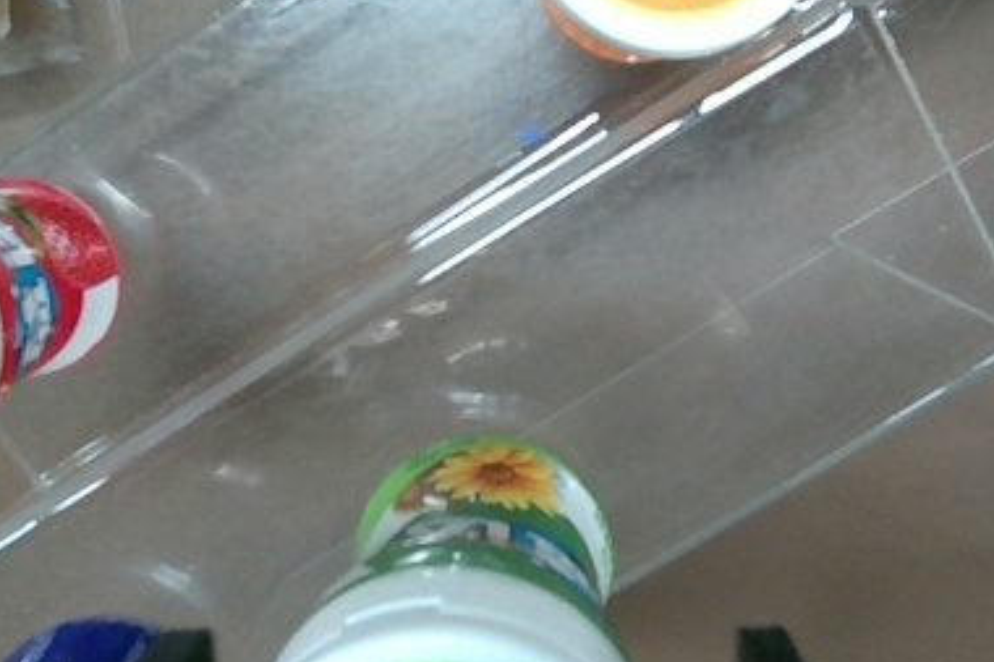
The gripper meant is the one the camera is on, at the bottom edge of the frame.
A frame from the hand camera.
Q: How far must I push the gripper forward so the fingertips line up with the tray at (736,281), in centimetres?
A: 5.2
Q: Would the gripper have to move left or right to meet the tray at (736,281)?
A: right
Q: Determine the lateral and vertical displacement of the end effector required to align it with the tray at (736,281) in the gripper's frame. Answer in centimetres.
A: right by 4.7, up by 5.1
